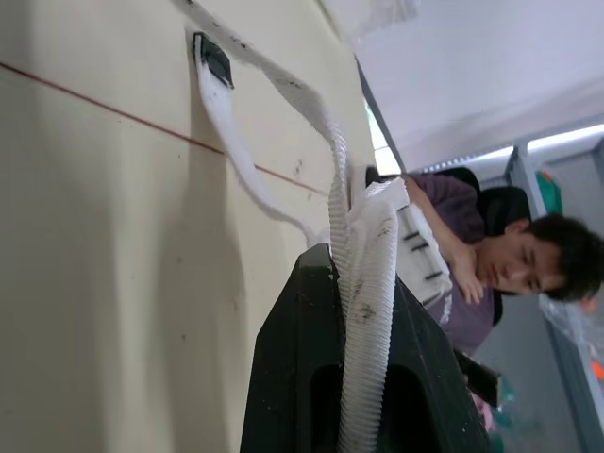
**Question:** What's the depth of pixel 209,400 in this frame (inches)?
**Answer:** About 4.8 in from the camera.

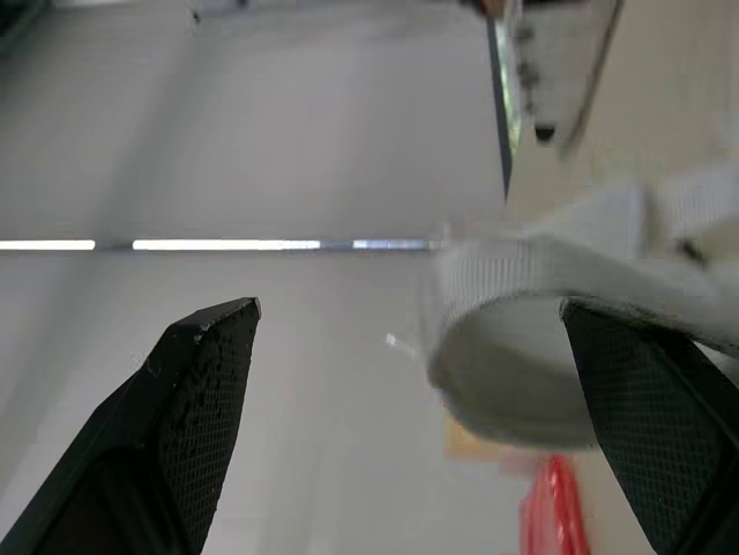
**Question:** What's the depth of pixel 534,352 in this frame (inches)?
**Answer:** About 4.0 in from the camera.

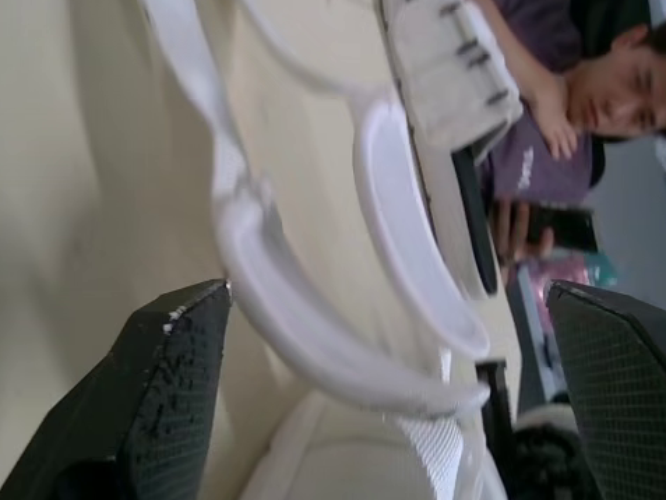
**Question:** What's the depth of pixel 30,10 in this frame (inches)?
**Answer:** About 4.6 in from the camera.

